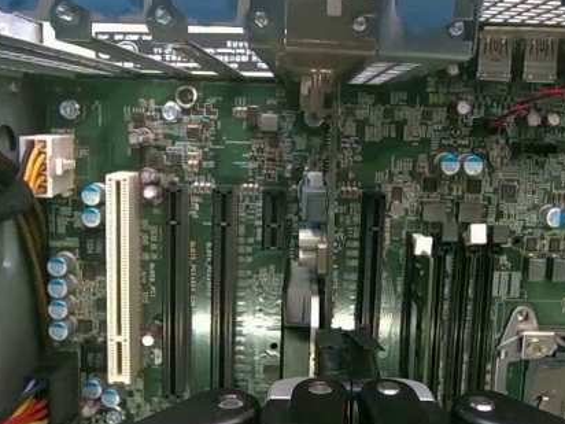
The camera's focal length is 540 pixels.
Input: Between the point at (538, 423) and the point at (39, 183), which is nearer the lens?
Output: The point at (538, 423).
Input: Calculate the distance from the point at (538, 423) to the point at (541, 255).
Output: Around 5.8 in.
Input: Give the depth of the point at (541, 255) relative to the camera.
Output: Around 8.9 in.
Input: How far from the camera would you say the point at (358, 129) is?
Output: Around 8.7 in.
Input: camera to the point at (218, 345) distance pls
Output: Around 9.3 in.
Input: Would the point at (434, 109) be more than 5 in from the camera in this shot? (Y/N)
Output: Y.
